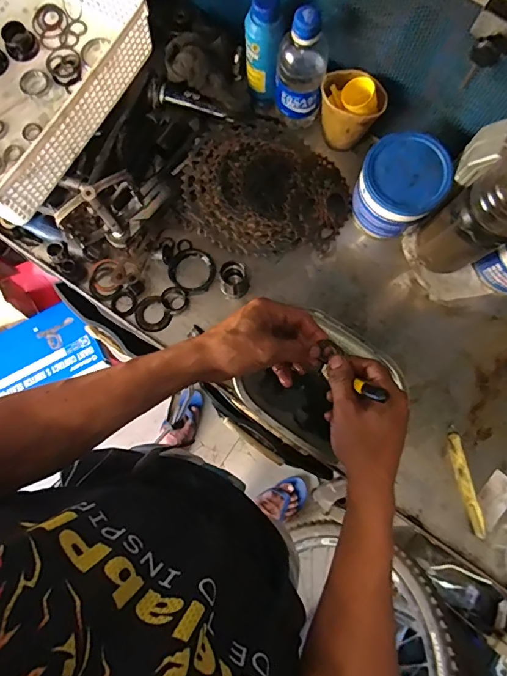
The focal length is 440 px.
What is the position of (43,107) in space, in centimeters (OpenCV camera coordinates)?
(-28.1, -30.8, 58.7)

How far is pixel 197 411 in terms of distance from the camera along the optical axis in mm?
1376

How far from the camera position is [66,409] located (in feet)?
1.282

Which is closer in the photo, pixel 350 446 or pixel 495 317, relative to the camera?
pixel 350 446

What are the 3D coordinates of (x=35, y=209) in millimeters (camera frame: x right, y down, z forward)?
(-278, -163, 560)

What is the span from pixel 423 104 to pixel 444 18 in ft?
0.362

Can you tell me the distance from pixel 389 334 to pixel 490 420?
16.6 cm

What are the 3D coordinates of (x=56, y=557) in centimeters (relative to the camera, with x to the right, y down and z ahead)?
(-11.4, 12.7, 25.4)

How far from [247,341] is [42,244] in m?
0.365

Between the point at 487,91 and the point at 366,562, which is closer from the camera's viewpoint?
the point at 366,562

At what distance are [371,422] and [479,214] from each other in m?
0.244

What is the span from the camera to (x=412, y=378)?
1.884 ft

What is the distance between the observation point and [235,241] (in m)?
0.591

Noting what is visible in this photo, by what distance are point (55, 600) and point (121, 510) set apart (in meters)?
0.120

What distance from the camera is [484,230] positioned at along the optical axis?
457mm

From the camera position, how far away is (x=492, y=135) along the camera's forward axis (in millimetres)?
472

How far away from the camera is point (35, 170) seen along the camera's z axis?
1.716 feet

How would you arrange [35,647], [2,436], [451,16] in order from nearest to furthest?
1. [35,647]
2. [2,436]
3. [451,16]

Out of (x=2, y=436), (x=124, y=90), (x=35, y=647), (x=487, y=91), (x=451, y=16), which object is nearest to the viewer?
(x=35, y=647)

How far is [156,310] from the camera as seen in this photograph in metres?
0.585

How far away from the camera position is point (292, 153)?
594 millimetres

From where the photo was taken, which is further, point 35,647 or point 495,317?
point 495,317

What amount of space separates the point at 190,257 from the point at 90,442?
0.291 m
